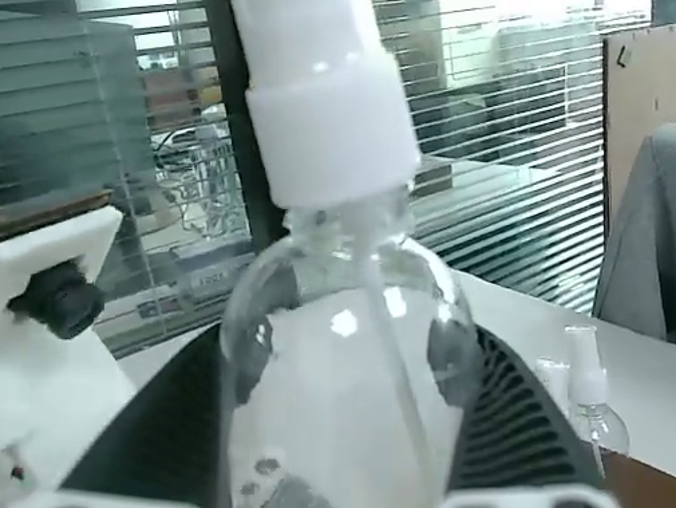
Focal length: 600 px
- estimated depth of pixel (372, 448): 9 cm
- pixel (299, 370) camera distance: 9 cm
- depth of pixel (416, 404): 9 cm
